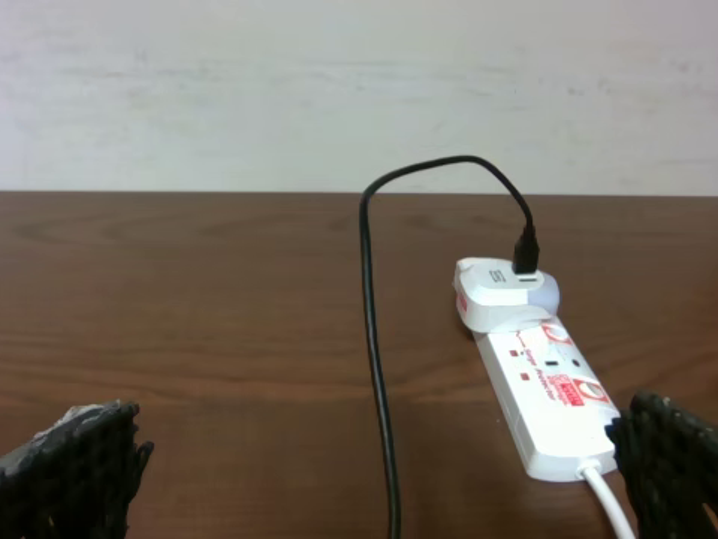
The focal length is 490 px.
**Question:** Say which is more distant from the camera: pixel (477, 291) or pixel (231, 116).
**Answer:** pixel (231, 116)

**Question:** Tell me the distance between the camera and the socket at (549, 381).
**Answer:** 307 millimetres

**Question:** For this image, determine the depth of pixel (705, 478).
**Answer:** 69 millimetres

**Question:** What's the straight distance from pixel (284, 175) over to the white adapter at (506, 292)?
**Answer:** 362 millimetres

